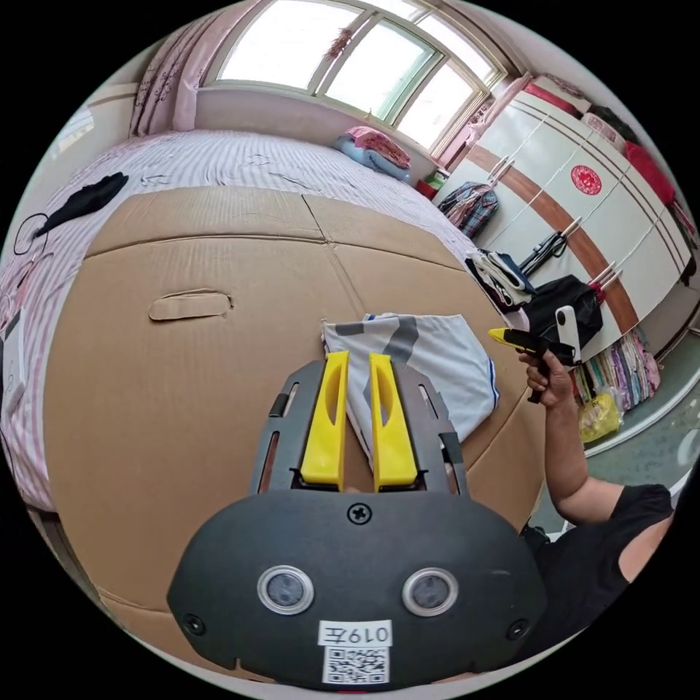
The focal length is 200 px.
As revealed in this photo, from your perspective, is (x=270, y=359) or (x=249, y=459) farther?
(x=270, y=359)

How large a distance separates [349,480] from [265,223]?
46.3 cm

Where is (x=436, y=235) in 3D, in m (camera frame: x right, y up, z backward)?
(0.431, 0.615, -0.907)

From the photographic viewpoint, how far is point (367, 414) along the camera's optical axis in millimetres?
222

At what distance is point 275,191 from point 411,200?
3.903 feet

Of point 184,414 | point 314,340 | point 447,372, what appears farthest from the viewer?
point 447,372

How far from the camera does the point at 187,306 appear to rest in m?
0.205

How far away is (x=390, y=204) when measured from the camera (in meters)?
0.875

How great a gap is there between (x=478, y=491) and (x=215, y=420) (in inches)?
15.49

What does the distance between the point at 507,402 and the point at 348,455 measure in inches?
17.43

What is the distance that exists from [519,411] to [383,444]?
579 mm

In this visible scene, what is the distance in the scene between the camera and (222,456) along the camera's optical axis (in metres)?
0.157

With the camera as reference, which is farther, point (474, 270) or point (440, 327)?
point (474, 270)

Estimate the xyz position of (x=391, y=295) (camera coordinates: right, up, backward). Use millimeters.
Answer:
(78, 119, -398)

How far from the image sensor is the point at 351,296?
0.343 metres

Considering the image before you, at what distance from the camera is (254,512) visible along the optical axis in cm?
4.4

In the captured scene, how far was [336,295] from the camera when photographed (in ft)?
1.073

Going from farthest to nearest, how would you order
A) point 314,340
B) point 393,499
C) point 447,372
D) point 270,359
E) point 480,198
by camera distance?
point 480,198, point 447,372, point 314,340, point 270,359, point 393,499

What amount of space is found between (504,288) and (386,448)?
1.007 m

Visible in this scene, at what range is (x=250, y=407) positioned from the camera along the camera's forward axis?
7.57 inches

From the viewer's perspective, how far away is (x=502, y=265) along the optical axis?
2.359 ft

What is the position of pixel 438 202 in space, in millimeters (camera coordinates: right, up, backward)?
(1072, 1911, -2020)

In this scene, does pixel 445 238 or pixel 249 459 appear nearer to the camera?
pixel 249 459
